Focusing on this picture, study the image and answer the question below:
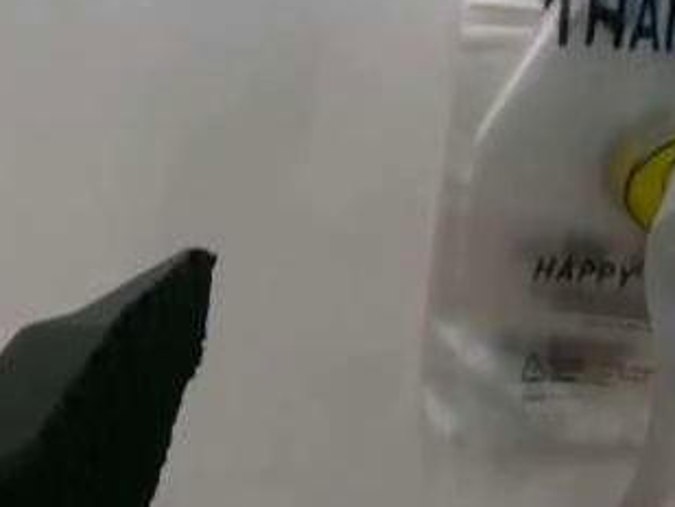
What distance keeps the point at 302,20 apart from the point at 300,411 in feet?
0.701

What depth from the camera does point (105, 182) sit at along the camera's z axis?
1.624 ft

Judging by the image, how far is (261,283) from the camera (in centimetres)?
50.8

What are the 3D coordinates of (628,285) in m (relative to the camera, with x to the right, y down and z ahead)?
(0.207, 0.017, 0.482)

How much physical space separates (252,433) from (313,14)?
23.7 cm

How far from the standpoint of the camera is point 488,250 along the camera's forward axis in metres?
0.480

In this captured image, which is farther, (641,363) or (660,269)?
(641,363)

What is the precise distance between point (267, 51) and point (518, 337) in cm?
22.9

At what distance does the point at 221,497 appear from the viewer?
0.559 metres

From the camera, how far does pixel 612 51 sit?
1.386 ft

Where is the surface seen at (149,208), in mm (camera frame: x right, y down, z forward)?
(-124, -23, 498)

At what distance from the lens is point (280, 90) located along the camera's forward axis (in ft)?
1.544

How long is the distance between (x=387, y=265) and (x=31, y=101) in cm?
24.4

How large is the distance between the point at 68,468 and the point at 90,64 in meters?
0.422

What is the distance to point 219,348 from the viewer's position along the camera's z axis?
52.4 cm

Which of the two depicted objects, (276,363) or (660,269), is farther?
(276,363)

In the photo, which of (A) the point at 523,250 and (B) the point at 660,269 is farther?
(A) the point at 523,250

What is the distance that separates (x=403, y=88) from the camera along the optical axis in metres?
0.465

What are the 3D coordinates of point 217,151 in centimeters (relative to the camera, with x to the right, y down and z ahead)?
(-7.7, -5.0, 48.4)

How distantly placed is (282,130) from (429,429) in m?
0.199

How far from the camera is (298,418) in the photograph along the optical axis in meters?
0.537
